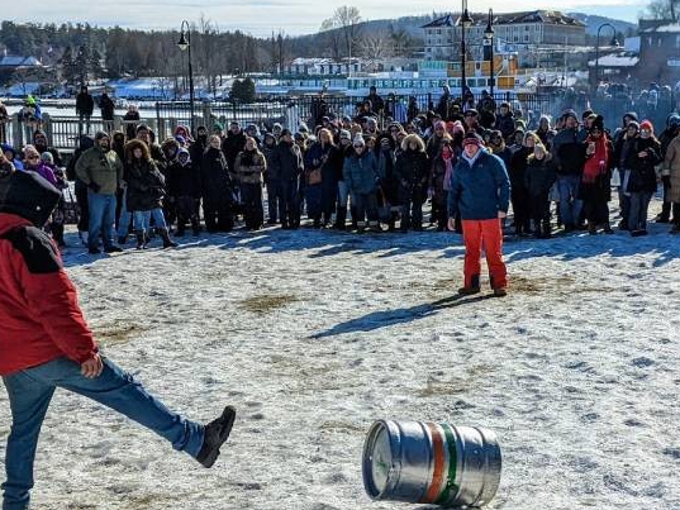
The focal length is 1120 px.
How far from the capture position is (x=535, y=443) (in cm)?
678

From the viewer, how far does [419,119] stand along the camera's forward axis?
892 inches

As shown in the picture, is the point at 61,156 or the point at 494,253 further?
the point at 61,156

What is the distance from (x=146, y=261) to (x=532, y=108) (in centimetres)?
1923

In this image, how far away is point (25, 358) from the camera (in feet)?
17.4

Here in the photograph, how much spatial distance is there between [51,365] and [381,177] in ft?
38.5

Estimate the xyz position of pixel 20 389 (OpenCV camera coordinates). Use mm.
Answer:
(-1542, 649, 5423)

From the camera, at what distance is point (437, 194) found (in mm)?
16885

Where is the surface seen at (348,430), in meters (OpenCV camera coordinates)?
(0.06, 1.13, 7.14)

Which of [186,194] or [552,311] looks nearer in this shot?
[552,311]

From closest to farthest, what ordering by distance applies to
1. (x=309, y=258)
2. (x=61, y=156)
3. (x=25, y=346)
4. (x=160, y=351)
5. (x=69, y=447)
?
(x=25, y=346) < (x=69, y=447) < (x=160, y=351) < (x=309, y=258) < (x=61, y=156)

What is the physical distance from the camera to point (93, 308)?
38.6 feet

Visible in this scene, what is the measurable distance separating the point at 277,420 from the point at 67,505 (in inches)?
69.7

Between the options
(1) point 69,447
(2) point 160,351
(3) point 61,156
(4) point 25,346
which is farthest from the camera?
(3) point 61,156

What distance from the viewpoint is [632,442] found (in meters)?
6.69

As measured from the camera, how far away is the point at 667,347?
905 centimetres

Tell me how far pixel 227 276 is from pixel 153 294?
1283 mm

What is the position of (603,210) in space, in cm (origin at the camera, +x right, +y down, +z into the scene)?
(373, -63, 1574)

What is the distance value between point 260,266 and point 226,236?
2.86 meters

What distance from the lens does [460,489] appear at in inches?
218

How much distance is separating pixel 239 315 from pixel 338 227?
624cm

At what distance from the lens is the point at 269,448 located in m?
6.86

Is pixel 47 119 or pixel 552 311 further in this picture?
pixel 47 119
